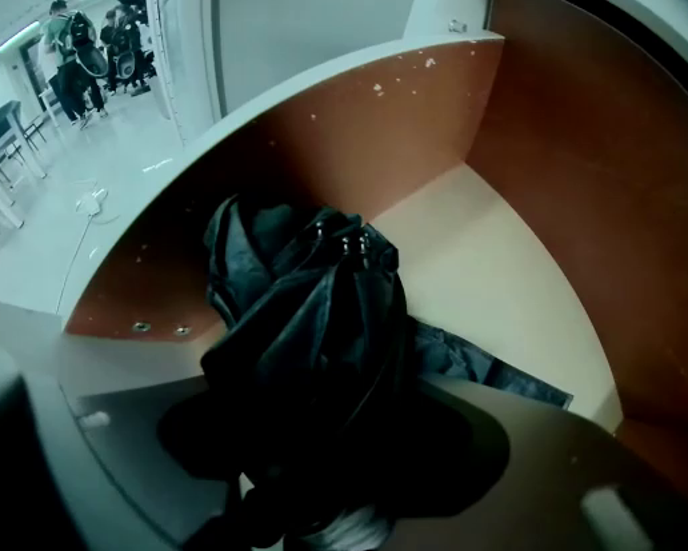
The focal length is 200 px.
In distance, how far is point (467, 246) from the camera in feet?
0.46

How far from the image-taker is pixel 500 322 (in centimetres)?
12.5

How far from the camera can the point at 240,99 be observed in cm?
26.9

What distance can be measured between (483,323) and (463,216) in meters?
0.08

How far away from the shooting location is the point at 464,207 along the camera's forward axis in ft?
0.48

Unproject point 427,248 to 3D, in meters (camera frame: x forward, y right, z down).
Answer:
(0.145, 0.062, -0.020)

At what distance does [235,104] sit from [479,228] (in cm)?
42.8

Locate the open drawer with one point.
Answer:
(344, 122)

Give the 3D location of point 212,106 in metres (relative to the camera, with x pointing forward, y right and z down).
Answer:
(0.244, -0.224, -0.293)

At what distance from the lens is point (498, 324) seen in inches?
4.91

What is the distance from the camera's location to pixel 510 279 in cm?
13.1

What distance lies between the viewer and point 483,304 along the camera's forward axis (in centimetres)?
13.0

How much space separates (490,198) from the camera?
0.476ft
